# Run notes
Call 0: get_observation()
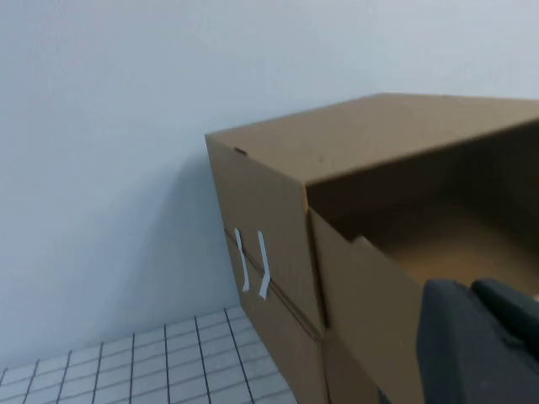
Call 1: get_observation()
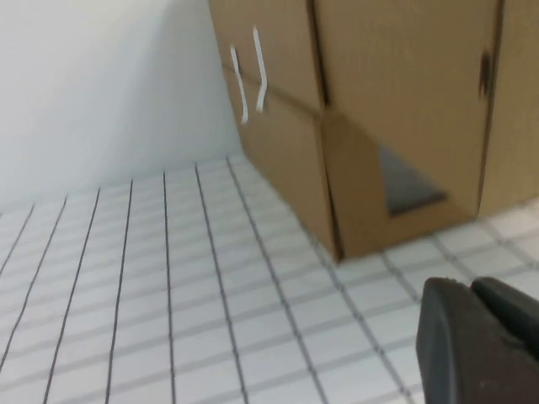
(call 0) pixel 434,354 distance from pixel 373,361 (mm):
244
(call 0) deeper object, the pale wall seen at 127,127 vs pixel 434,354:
pale wall seen at 127,127
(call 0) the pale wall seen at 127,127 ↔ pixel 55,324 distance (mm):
286
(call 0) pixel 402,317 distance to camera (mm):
279
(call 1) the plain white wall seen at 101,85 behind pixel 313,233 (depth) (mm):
168
